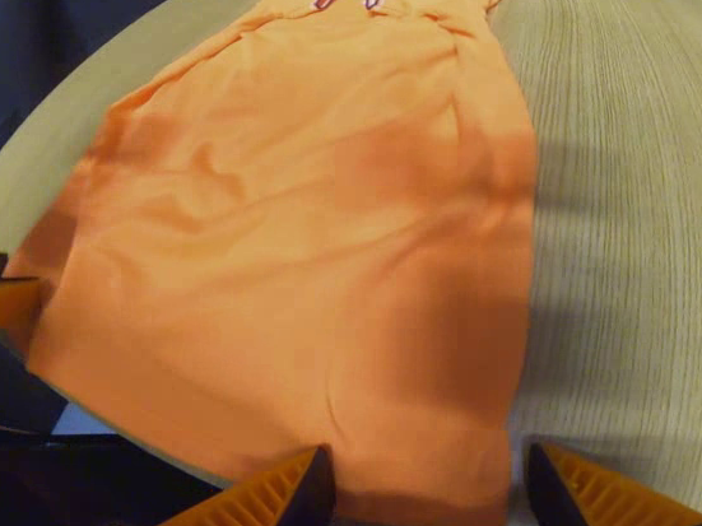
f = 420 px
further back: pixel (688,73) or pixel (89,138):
pixel (89,138)
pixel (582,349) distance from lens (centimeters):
13
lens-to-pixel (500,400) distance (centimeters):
13
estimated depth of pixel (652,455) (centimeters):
10
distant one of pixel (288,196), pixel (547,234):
pixel (288,196)
